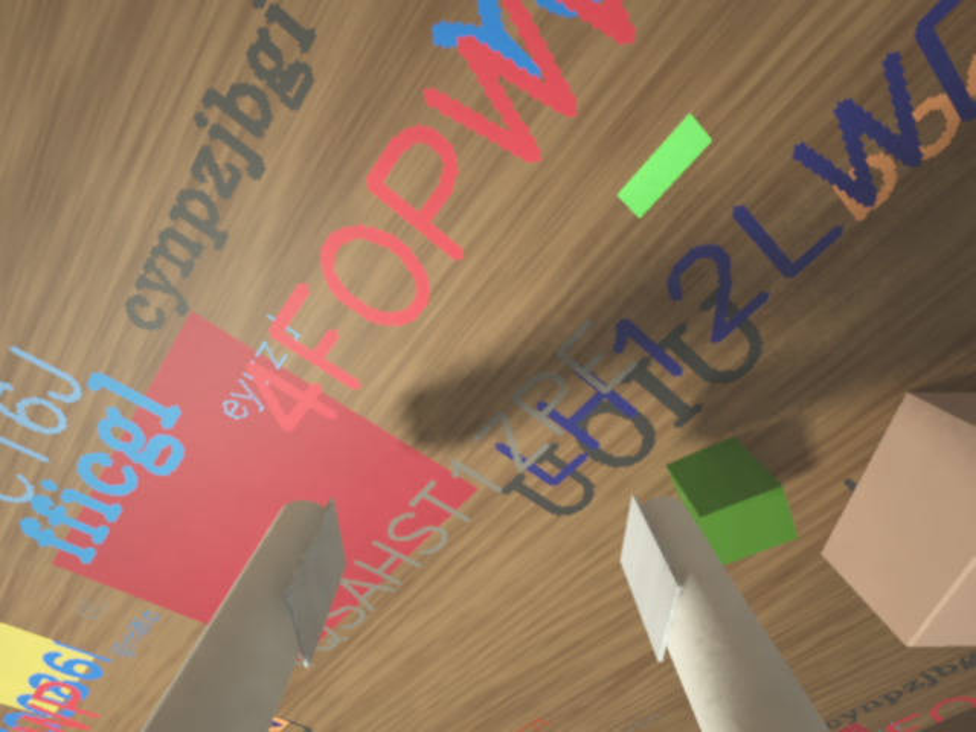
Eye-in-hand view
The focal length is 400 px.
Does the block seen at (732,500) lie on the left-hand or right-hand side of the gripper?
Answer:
Hmm, right.
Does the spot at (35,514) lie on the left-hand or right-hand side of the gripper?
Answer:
Hmm, left.
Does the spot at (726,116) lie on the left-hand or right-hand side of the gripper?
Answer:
Hmm, right.
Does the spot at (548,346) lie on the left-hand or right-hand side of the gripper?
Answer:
Hmm, right.
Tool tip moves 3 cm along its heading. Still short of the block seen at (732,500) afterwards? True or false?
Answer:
false
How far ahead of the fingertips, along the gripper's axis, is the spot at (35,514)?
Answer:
Approximately 34 mm.
